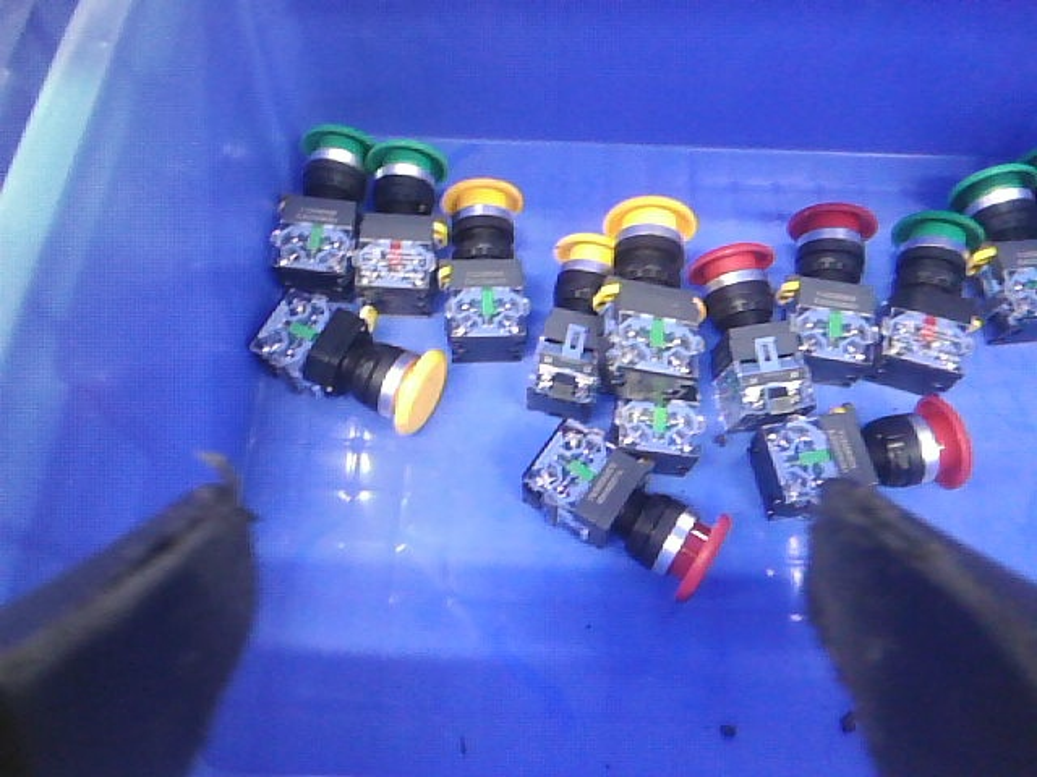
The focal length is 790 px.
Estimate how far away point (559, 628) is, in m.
0.32
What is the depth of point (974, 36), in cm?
34.4
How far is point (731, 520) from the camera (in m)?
0.31
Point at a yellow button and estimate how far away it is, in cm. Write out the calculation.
Position in the image: (418, 392)
Edge pixels: (399, 433), (440, 350)
Span in pixels = sqrt((440 - 399)^2 + (433 - 350)^2) = 93 px
Real span: about 3.8 cm
Depth = focal length * real span / span in pixels = 790 * 3.8 / 93 = 32.3 cm
